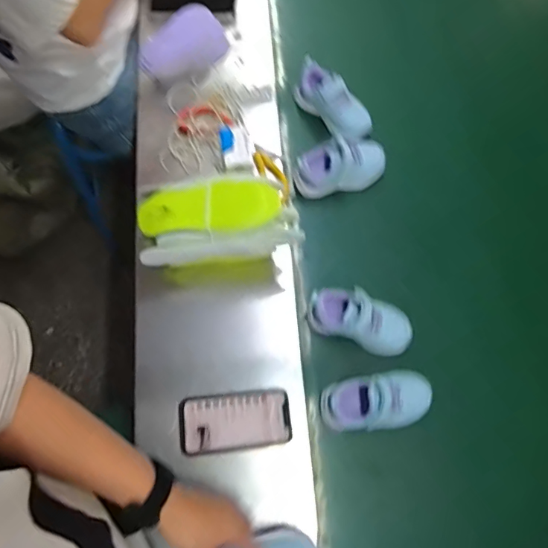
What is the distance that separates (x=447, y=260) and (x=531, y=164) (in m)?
0.198

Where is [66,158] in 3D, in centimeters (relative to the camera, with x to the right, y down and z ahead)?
(-58.9, -32.7, 134.7)

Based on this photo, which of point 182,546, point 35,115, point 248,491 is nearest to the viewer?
point 182,546

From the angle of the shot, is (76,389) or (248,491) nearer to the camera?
(248,491)

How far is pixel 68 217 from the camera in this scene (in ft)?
4.669

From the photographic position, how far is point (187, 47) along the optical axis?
0.820 m

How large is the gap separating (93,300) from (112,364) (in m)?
0.208

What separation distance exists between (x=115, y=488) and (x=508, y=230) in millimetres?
645

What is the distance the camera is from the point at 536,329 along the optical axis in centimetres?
64.1

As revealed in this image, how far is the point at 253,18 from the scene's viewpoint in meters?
1.146

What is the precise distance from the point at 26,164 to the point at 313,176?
0.978 m

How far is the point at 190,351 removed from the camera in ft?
4.866

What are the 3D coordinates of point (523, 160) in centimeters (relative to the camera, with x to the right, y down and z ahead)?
(40.0, -18.2, 76.0)

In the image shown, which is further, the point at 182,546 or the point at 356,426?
the point at 356,426

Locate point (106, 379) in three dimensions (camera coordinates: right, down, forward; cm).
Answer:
(-47.7, 30.1, 135.4)

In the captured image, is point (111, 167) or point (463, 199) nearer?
point (463, 199)

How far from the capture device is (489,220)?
759 mm

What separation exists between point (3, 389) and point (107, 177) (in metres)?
1.154

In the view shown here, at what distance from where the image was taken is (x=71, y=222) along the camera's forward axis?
1.429 metres

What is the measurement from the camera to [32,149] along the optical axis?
4.409ft

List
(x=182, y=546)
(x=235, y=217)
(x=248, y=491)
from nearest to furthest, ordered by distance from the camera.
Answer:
(x=182, y=546)
(x=235, y=217)
(x=248, y=491)

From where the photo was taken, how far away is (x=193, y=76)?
857 millimetres

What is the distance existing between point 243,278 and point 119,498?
43.3 cm
